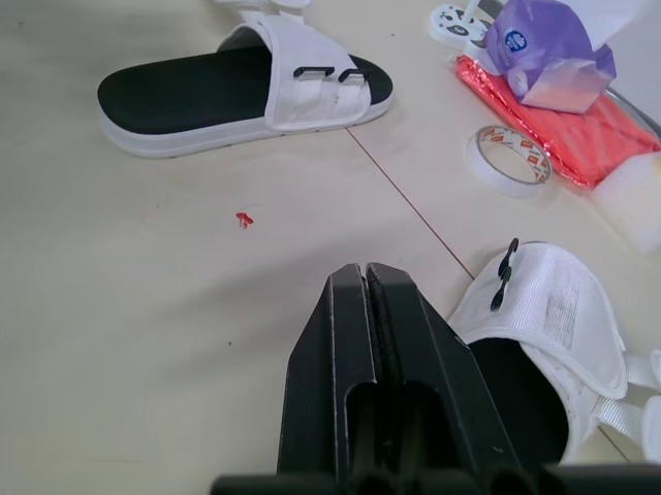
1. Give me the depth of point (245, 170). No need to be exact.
About 0.30 m.
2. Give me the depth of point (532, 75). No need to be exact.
About 0.41 m.
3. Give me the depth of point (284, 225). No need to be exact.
About 0.29 m.
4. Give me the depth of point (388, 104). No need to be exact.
About 0.39 m.
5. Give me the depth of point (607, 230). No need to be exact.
About 0.40 m.
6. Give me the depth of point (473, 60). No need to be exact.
About 0.46 m.
